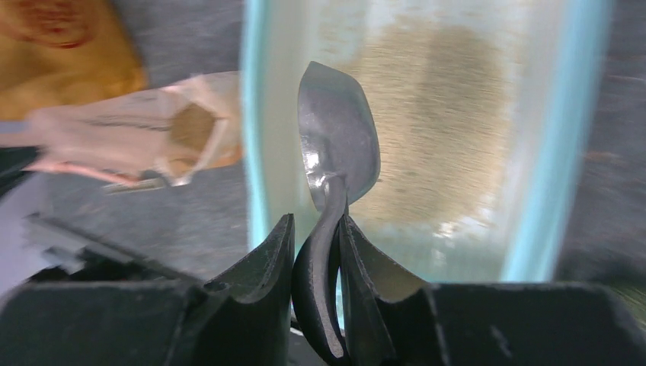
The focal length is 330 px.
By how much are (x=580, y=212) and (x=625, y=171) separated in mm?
60

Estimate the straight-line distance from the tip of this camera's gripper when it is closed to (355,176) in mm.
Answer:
33

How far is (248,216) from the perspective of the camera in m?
0.55

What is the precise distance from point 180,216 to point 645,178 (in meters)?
0.66

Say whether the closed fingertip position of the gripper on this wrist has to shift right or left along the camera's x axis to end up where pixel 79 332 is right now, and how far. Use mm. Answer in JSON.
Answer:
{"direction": "left", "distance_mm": 21}

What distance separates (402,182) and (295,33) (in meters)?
0.25

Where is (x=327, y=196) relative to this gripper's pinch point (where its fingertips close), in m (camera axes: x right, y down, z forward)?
(0.005, -0.012, 0.003)

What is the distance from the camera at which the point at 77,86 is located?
1.824 feet

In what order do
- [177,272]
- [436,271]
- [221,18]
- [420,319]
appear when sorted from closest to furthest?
[420,319] → [436,271] → [221,18] → [177,272]

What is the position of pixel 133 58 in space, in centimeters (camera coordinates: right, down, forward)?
(-33.1, -22.1, 57.3)

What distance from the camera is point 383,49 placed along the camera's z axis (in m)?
0.42

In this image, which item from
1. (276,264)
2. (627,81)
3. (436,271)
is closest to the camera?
(276,264)

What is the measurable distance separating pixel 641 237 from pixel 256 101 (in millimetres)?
440

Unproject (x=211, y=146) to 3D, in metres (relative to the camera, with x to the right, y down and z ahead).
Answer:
(-0.112, -0.038, 0.334)

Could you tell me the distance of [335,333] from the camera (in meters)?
0.11

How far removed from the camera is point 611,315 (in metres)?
0.03

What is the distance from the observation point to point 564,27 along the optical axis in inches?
13.58

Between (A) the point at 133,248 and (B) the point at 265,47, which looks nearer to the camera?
(B) the point at 265,47

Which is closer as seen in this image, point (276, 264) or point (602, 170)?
point (276, 264)

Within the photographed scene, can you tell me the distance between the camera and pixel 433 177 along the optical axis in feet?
1.36

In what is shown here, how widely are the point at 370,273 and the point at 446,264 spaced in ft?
1.29

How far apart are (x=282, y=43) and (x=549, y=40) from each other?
307 millimetres

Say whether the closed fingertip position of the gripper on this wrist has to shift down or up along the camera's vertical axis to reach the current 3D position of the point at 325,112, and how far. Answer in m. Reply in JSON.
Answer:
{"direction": "up", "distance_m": 0.054}

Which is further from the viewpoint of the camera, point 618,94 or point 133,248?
point 133,248

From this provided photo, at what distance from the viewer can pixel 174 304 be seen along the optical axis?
35mm

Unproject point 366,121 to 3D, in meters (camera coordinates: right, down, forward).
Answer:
(0.024, -0.033, 0.174)

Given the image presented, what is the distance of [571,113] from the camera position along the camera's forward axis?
14.06 inches
